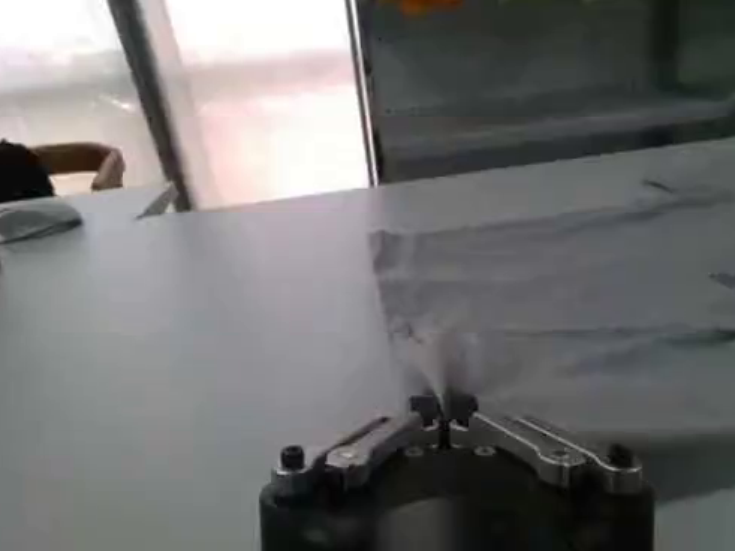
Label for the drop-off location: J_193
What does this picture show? A robot gripper pinches a wrinkled piece of grey-white fabric on a smooth pale table, with a bright window and part of a chair in the background.
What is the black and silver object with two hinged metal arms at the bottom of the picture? It is a robot gripper.
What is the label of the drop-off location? J_193
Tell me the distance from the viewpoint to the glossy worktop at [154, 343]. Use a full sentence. Judging by eye, the glossy worktop at [154, 343] is 15.7 inches from the camera.
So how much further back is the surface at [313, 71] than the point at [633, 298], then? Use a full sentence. The offset in depth of the surface at [313, 71] relative to the point at [633, 298] is 50.7 inches.
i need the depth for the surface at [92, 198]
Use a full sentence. The camera sees the surface at [92, 198] at a depth of 32.6 inches.
